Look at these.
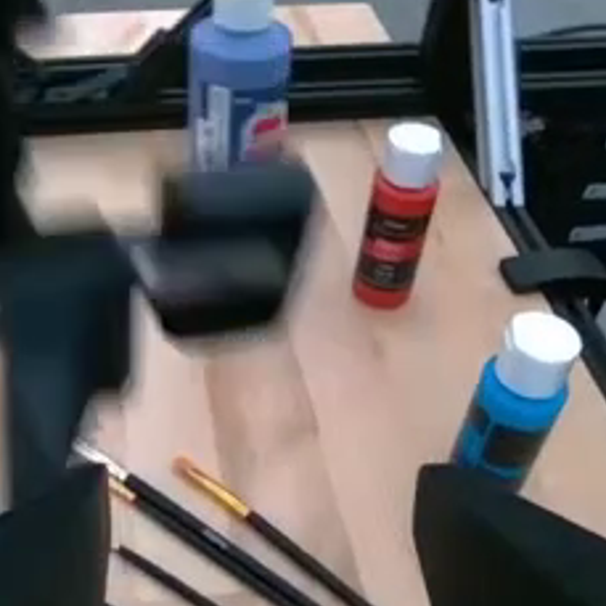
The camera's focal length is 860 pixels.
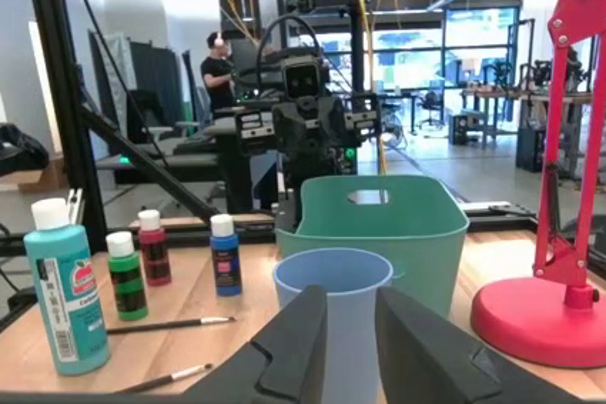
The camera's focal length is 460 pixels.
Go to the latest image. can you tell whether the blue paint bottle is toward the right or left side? left
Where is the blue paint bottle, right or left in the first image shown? right
